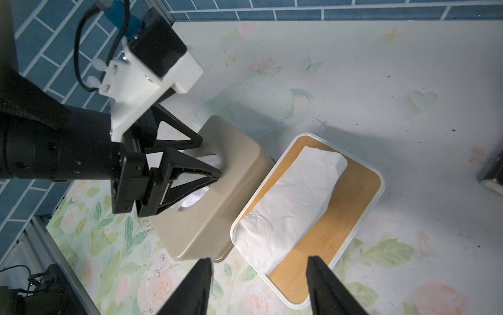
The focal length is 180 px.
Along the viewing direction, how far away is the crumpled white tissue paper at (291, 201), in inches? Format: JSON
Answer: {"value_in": 7.2}
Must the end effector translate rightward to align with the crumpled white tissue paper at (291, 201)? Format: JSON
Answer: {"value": true}
